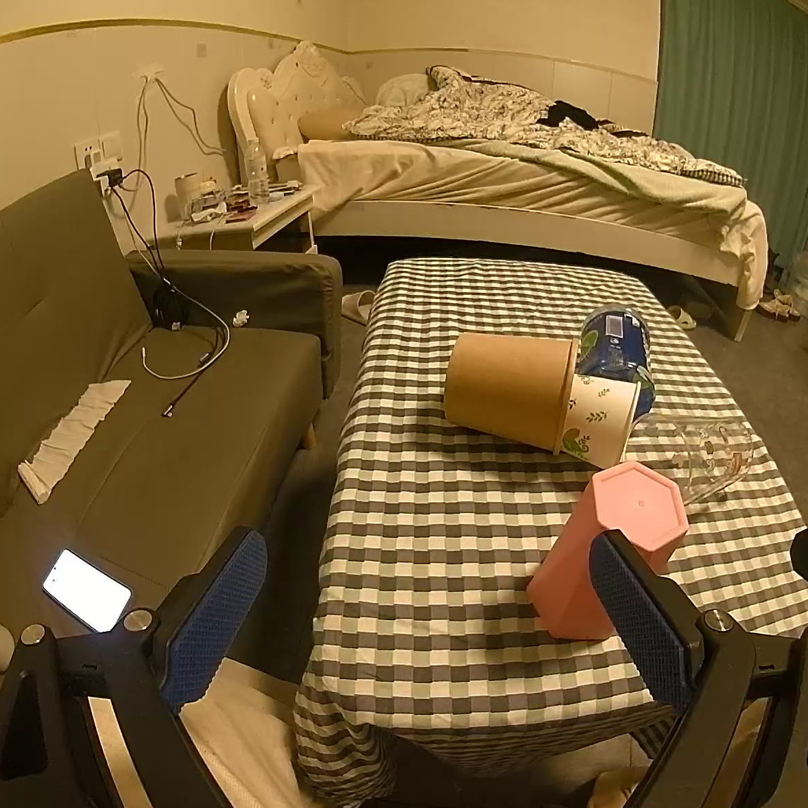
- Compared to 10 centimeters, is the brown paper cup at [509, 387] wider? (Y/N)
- N
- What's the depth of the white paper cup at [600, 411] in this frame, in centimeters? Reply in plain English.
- In camera coordinates, the white paper cup at [600, 411] has a depth of 27.3 centimeters.
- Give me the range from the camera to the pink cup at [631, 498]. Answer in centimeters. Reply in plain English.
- The camera sees the pink cup at [631, 498] at a depth of 17.5 centimeters.
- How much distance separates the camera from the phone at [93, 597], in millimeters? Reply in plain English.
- Measured from the camera, the phone at [93, 597] is 374 millimeters away.
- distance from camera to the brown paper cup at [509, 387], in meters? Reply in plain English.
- The brown paper cup at [509, 387] sits 0.283 meters from the camera.
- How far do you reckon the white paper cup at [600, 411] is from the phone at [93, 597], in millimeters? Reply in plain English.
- In the real scene, the white paper cup at [600, 411] and the phone at [93, 597] are separated by 599 millimeters, point to point.
